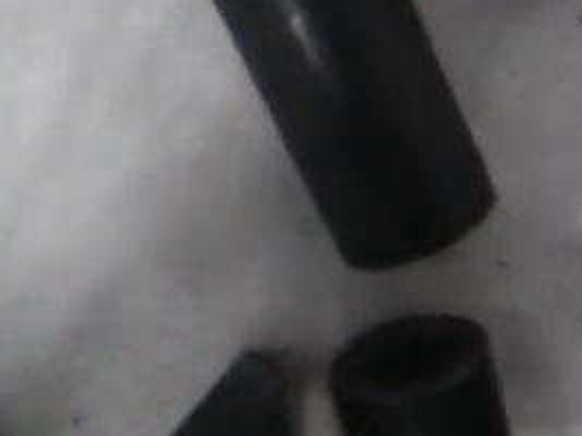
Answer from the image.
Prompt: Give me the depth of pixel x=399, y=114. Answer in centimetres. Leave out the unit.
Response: 11

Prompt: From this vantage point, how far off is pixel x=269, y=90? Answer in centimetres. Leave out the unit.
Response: 11

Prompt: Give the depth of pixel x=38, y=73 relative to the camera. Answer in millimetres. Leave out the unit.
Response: 116

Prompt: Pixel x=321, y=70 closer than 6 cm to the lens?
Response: no

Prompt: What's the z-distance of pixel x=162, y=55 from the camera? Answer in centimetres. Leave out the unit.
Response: 12

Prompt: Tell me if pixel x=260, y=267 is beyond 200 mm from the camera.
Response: no

